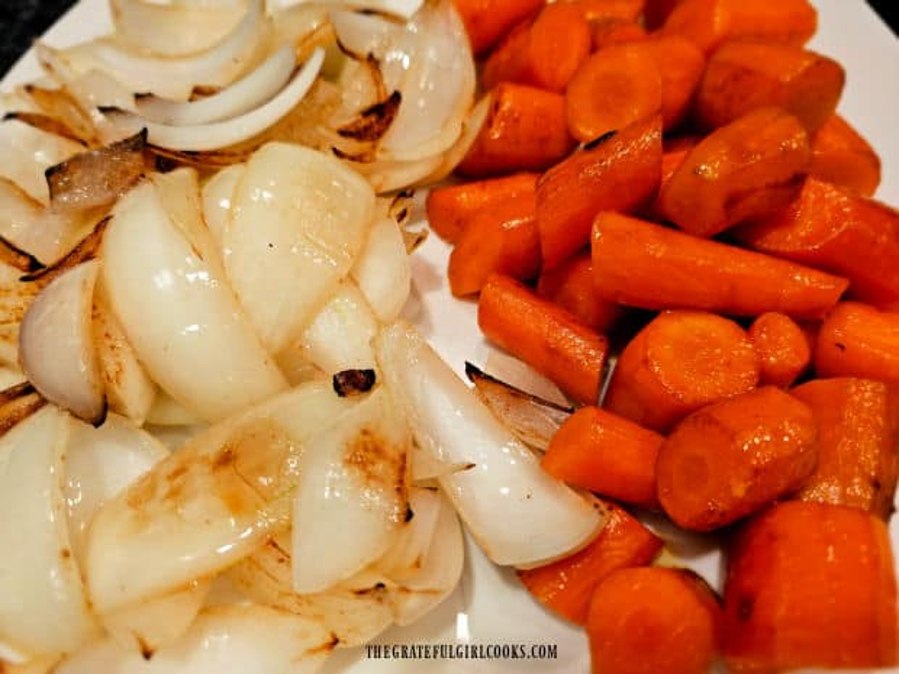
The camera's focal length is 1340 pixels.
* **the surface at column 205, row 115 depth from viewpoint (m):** 0.40
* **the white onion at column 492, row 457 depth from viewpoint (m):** 0.33
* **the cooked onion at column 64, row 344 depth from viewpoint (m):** 0.33
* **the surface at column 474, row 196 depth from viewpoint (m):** 0.40
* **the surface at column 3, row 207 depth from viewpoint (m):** 0.38
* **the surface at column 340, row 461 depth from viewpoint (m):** 0.31
